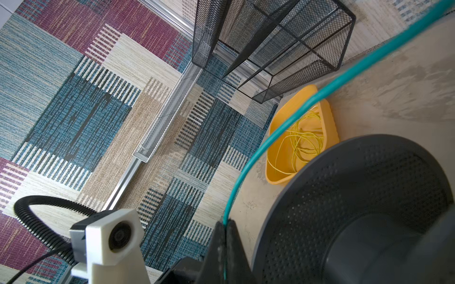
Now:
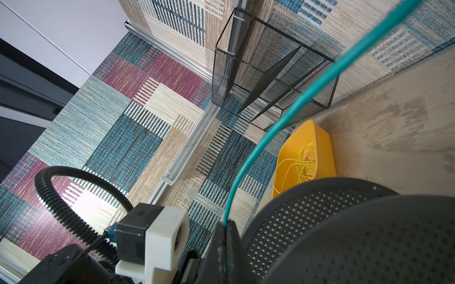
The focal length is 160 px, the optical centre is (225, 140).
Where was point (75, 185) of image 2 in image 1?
[15, 167]
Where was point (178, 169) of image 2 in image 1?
[153, 143]
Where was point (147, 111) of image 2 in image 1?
[107, 70]
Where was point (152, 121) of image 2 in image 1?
[115, 84]
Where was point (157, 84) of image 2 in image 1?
[119, 34]
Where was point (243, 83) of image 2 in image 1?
[229, 40]
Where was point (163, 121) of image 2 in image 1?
[130, 85]
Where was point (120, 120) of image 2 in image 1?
[69, 81]
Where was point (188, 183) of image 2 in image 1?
[167, 158]
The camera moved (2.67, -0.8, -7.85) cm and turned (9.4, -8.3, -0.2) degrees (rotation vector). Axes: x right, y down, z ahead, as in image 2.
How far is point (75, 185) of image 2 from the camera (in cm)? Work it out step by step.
Match in image 1: (15, 167)
Lens distortion: small
Without the rotation = (15, 167) rotated by (-9.4, 8.3, 0.2) degrees = (62, 188)
Parallax in x = 62 - 75 = -13 px
Pixels from centre = 62 - 225 = -163 px
Depth = (focal length * move right - pixels from centre * move ahead) / parallax = (160 * 2.67 - (-163) * (-7.85)) / (-13) = (427.2 - 1279.55) / (-13) = -852.35 / (-13) = 65.6 cm
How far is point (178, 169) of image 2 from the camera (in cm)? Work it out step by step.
Match in image 1: (153, 143)
Lens distortion: small
Without the rotation = (153, 143) rotated by (-9.4, 8.3, 0.2) degrees = (178, 169)
Parallax in x = 178 - 178 = 0 px, too small to triangulate
Depth ≈ 67.8 cm
